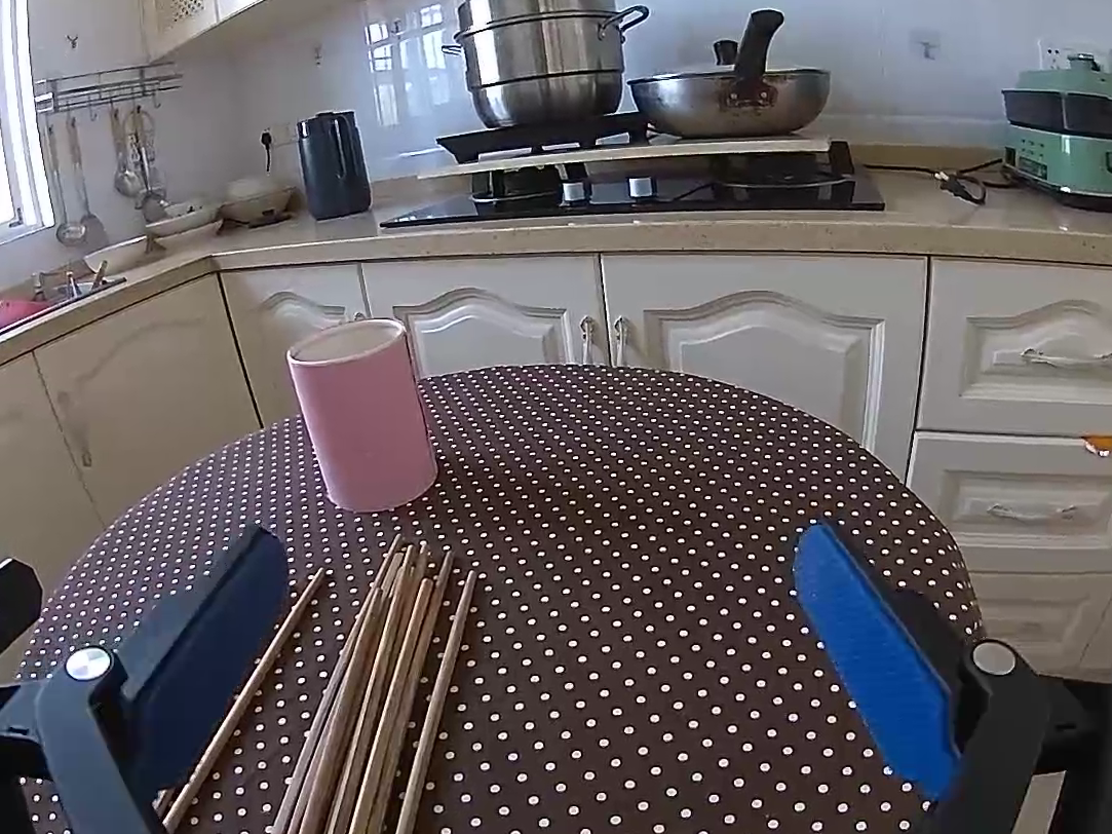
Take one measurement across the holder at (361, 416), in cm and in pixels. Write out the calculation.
Physical size ~ 7.8 cm
Edges: (307, 430), (422, 403)
Apparent size = sqrt((422 - 307)**2 + (430 - 403)**2) = 118 px
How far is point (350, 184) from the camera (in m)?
1.292
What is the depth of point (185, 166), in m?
1.584
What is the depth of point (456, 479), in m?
0.432
